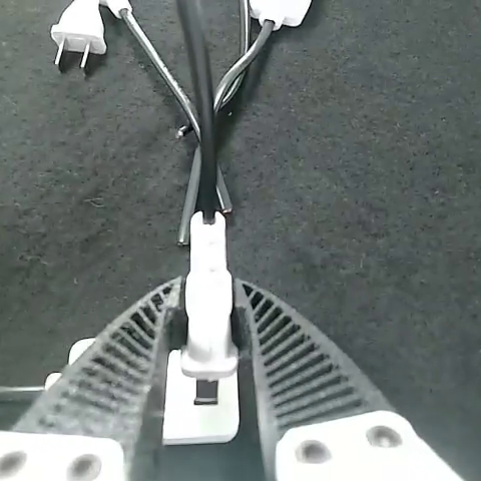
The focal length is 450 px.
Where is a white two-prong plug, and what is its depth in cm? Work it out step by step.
Location: (207, 326)
Edge pixels: (208, 223), (208, 380)
Span in pixels = 380 - 223 = 157 px
Actual span: about 4.2 cm
Distance = focal length * actual span / span in pixels = 450 * 4.2 / 157 = 12.0 cm
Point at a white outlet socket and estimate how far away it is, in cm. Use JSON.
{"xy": [193, 421], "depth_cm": 13.1}
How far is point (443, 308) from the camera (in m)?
0.160
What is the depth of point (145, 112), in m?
0.206
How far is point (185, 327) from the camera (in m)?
0.121
